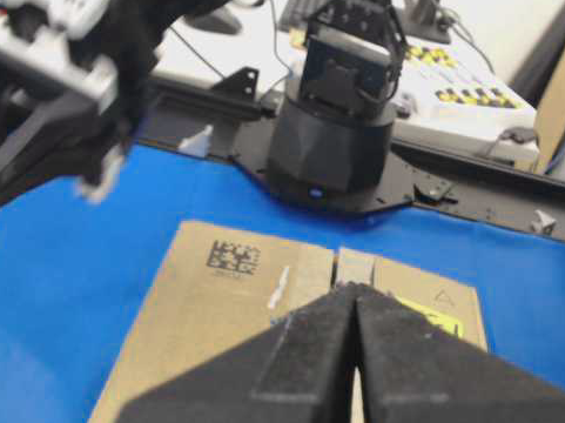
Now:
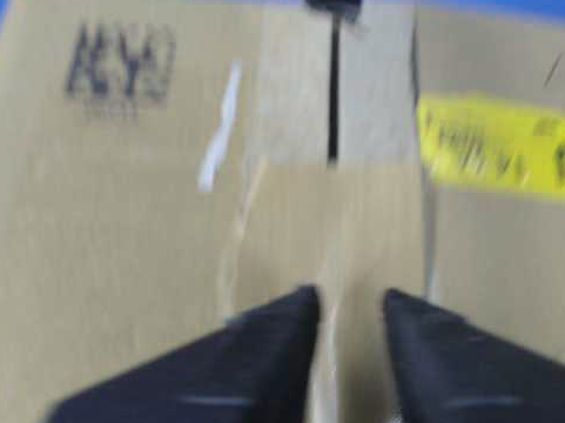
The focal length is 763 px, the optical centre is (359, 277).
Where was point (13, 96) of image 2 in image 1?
[183, 261]
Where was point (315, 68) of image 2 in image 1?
[324, 273]
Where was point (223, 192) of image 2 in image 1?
[278, 312]
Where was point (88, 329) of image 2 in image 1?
[216, 350]
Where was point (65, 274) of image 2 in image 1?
[206, 330]
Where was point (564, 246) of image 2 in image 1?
hidden
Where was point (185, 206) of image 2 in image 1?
[260, 314]
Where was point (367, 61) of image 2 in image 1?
[349, 274]
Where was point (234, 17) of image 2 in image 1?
[287, 247]
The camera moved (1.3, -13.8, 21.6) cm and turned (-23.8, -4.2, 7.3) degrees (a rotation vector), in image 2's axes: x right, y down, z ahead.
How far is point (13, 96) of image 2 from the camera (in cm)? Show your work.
Match in image 1: (183, 261)
Lens distortion: small
With the camera's turn undone = (183, 261) rotated by (23.8, 4.2, -7.3) degrees = (206, -53)
Shift in x = 206 − 13 = 193 px
Pixels from centre = 206 − 359 = -153 px
Depth = (focal length × move right − pixels from centre × move ahead) / shift = (763 × 1.3 − (-153) × 21.6) / 193 = (991.9 − (-3304.8)) / 193 = 4296.7 / 193 = 22.3 cm
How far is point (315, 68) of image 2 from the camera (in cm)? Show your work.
Match in image 1: (324, 273)
Lens distortion: small
With the camera's turn undone = (324, 273) rotated by (23.8, 4.2, -7.3) degrees = (358, -62)
Shift in y = -62 − 68 = -130 px
Pixels from centre = -62 − 277 = -339 px
Depth = (focal length × move down − pixels from centre × move ahead) / shift = (763 × (-13.8) − (-339) × 21.6) / (-130) = (-10529.4 − (-7322.4)) / (-130) = -3207 / (-130) = 24.7 cm
